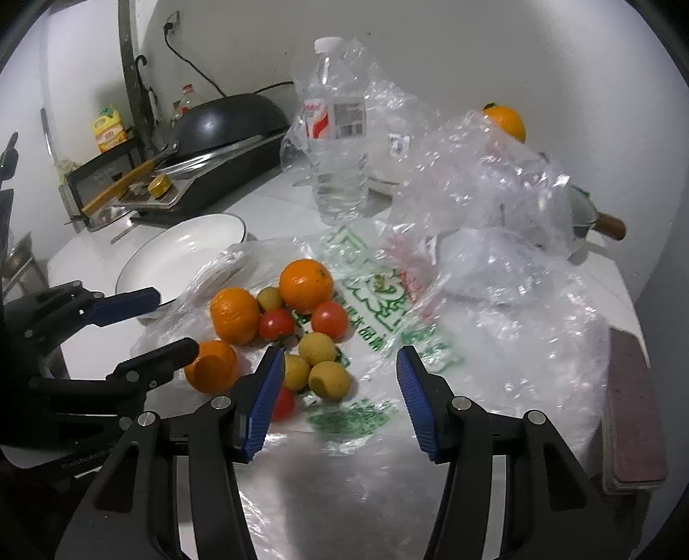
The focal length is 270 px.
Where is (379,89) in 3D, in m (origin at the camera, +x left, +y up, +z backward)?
(-0.049, 0.261, -0.296)

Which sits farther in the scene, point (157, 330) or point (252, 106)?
point (252, 106)

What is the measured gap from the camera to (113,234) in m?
0.434

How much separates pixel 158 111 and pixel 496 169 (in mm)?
1247

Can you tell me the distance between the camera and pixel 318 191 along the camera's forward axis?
0.992 ft

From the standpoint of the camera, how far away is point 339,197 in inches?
11.72

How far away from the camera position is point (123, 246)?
1.237 feet

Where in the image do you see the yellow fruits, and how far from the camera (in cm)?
(318, 349), 17.1 cm

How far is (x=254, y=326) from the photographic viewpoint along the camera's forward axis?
0.186 metres

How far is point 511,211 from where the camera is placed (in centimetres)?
15.9

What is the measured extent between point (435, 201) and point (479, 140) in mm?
64

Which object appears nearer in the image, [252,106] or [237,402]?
[237,402]

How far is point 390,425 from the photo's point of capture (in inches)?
5.59

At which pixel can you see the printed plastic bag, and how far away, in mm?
[387, 310], 216 mm

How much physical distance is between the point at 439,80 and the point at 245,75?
0.535 m

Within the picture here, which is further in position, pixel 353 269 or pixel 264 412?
pixel 353 269

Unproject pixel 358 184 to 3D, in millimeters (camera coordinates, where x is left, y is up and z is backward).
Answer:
(-17, 110, -292)

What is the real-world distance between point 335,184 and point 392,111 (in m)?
0.141

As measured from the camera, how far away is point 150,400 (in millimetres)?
154
